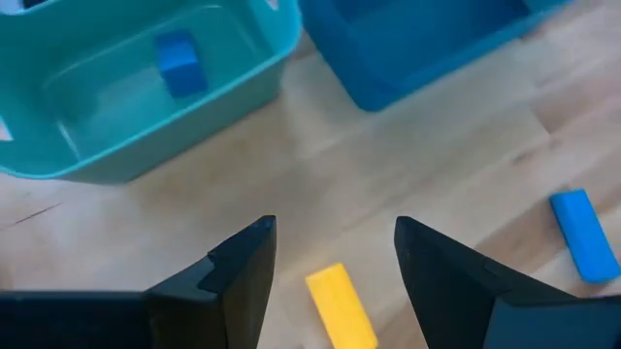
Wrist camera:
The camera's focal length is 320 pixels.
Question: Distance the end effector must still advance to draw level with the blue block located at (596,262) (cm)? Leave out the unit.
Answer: 12.3

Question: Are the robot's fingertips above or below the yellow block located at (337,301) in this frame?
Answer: above

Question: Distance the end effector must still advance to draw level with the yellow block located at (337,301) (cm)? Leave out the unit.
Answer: 7.9

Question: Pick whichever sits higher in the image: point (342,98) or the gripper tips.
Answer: point (342,98)

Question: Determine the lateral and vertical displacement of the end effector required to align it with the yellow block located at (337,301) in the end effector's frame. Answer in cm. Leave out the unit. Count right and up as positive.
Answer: [0.7, -10.0]

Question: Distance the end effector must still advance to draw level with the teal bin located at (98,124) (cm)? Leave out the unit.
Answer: 15.7

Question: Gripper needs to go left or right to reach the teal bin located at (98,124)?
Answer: left

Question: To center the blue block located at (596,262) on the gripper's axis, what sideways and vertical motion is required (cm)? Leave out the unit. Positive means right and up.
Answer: [22.5, -9.9]

